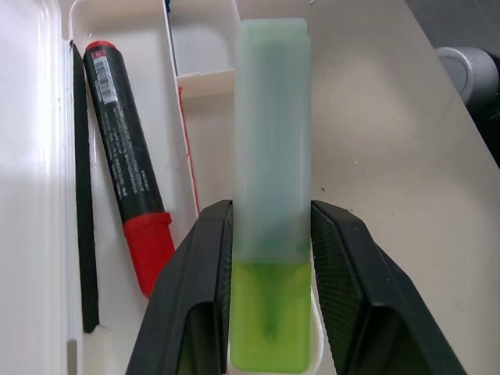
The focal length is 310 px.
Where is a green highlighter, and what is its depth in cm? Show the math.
Location: (273, 196)
Edges: (235, 194), (309, 196)
Size in the image = √((309 - 235)² + (196 - 194)²) = 74 px
Actual size ≈ 2.4 cm
Distance from the camera = focal length × actual size / size in the image = 310 × 2.4 / 74 = 10.1 cm
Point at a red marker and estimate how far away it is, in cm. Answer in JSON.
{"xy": [126, 156], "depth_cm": 12.8}
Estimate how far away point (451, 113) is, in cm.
16.1
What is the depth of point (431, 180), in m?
0.148
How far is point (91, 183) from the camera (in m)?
0.135
